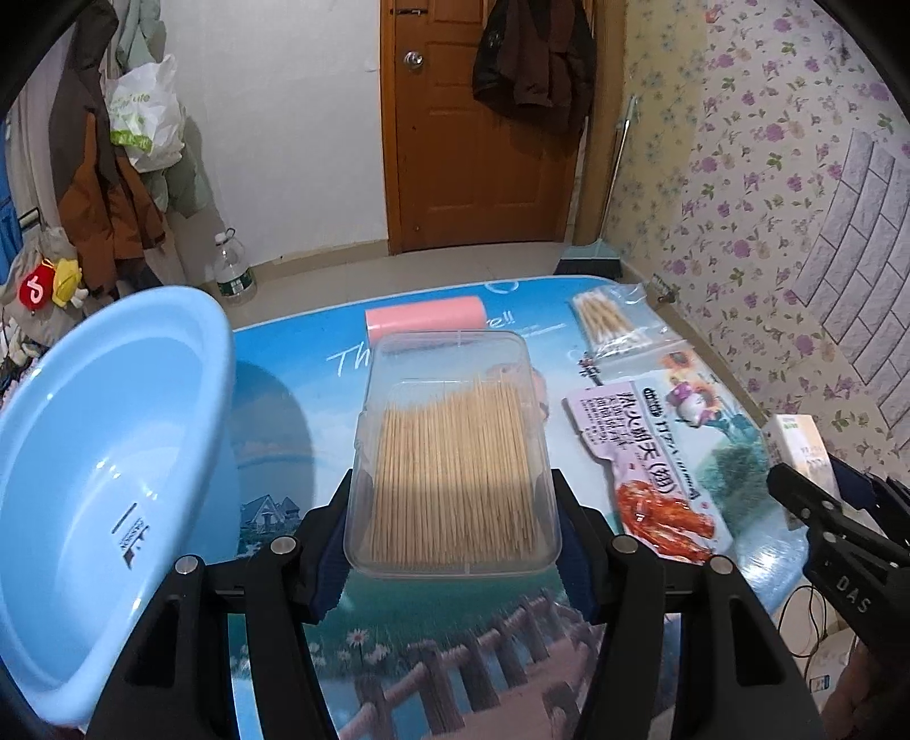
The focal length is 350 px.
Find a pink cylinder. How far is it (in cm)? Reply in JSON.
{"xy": [450, 314], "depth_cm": 24.8}
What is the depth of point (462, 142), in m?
1.191
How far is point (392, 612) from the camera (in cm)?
13.3
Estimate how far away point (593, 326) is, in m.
0.272
